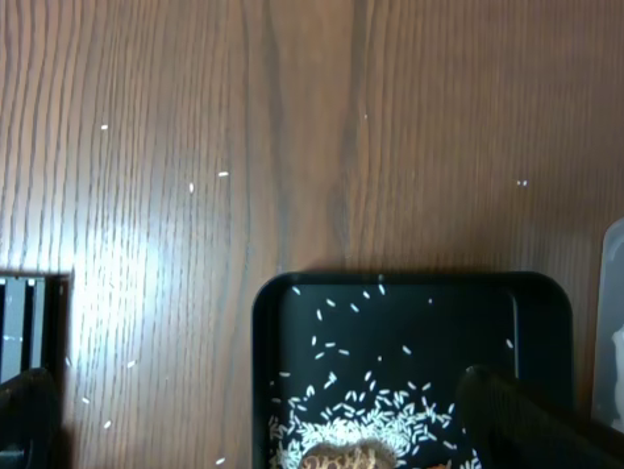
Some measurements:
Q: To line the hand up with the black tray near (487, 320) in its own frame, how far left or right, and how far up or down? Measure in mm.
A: Right by 154 mm; down by 103 mm.
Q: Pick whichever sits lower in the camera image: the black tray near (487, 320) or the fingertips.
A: The fingertips.
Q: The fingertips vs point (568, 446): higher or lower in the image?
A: Higher.
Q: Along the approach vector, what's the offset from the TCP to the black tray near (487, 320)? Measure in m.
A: 0.161 m.
